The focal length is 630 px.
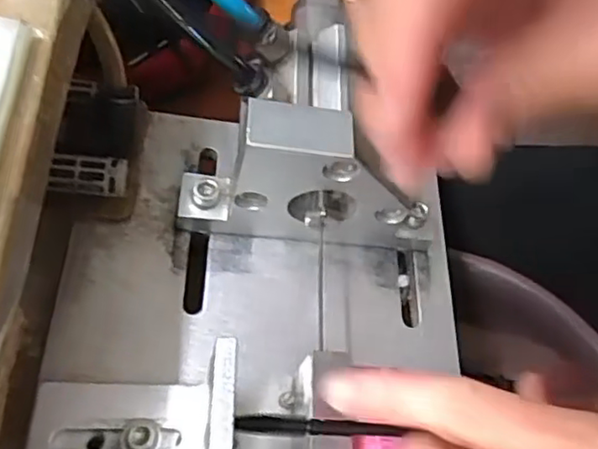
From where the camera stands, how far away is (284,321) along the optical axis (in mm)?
255

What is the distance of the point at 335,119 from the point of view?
0.722 feet

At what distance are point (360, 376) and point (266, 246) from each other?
0.088 metres

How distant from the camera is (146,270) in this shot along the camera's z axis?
0.255 m

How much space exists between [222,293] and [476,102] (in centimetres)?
15.0

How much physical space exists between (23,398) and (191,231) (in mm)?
85

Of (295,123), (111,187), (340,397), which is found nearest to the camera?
(340,397)

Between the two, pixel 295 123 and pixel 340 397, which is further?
pixel 295 123

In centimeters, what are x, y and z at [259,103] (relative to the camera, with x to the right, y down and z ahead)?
(-1.3, -4.2, 21.7)

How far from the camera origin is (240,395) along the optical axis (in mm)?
240

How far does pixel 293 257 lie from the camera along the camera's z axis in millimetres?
269

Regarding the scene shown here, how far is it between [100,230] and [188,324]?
0.051m

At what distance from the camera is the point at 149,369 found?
237mm

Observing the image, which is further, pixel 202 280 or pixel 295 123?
pixel 202 280

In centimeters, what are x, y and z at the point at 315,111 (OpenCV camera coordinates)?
(0.6, -4.0, 22.1)

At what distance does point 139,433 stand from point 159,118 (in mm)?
136

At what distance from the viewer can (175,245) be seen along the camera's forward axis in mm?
261

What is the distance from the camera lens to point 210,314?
0.825ft

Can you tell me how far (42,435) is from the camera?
0.217 meters

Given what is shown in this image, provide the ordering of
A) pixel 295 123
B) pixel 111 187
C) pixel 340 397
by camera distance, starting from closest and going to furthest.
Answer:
pixel 340 397 → pixel 295 123 → pixel 111 187

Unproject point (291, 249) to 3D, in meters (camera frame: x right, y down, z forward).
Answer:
(-0.002, 0.010, 0.271)

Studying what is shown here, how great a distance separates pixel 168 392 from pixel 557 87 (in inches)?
6.44
